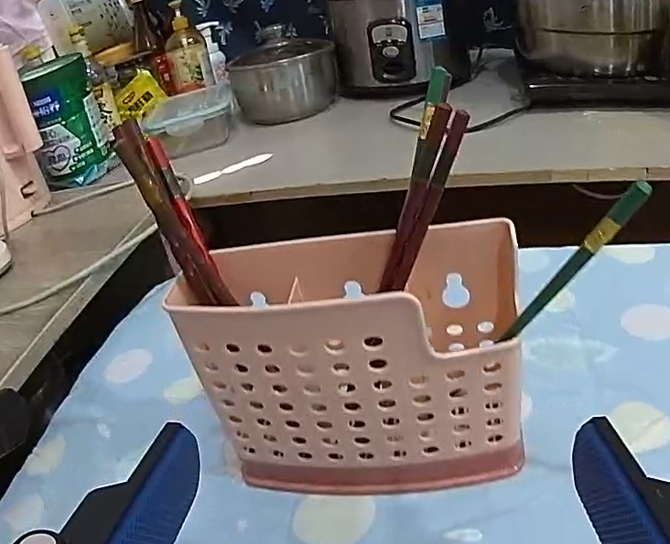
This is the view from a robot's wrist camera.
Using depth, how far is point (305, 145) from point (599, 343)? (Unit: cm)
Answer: Approximately 52.6 centimetres.
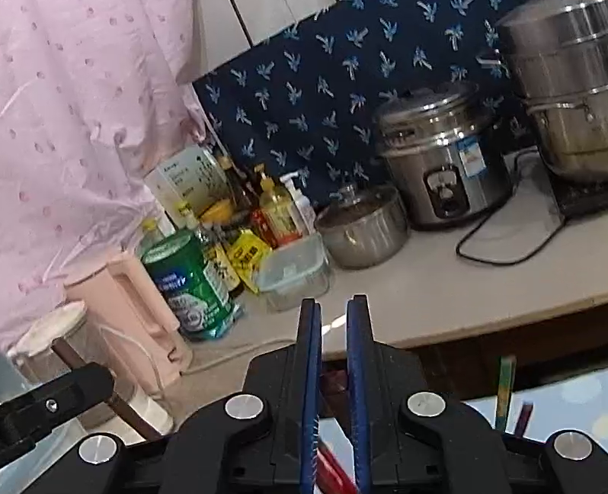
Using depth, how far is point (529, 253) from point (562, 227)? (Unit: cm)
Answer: Approximately 8.8 centimetres.
